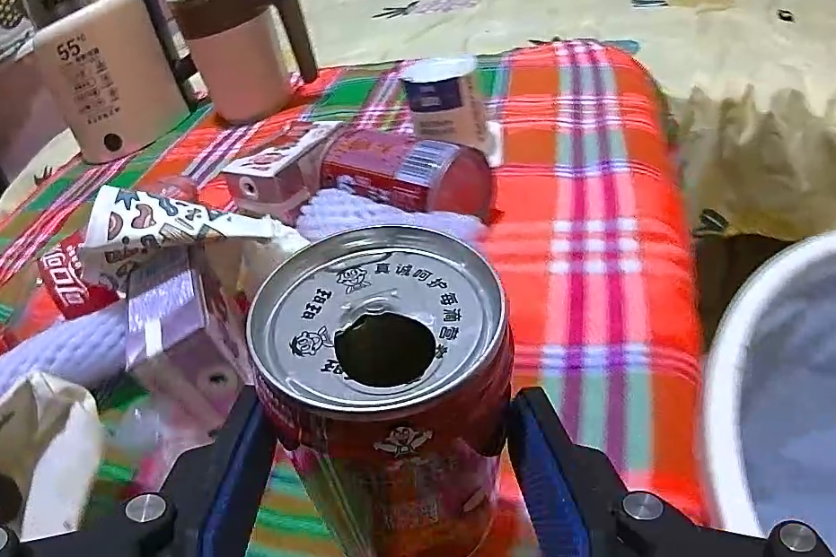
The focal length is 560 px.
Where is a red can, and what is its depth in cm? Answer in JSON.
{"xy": [408, 172], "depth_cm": 26.0}
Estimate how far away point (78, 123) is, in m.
0.496
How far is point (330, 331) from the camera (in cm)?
9.9
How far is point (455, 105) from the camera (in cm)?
31.3
